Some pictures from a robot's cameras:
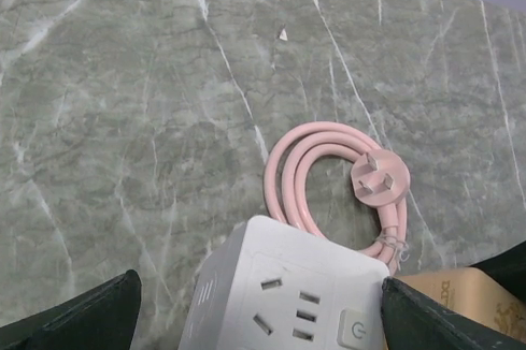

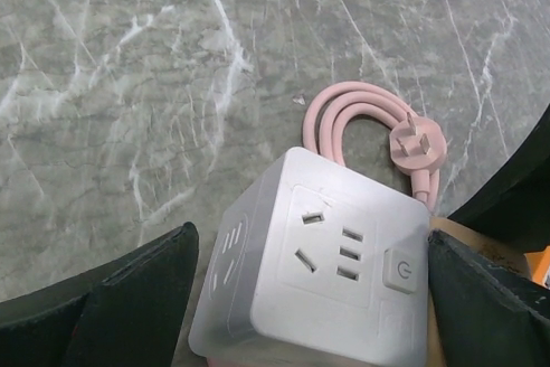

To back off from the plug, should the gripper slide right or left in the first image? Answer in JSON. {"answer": "left"}
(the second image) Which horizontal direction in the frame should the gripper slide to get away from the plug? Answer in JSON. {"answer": "left"}
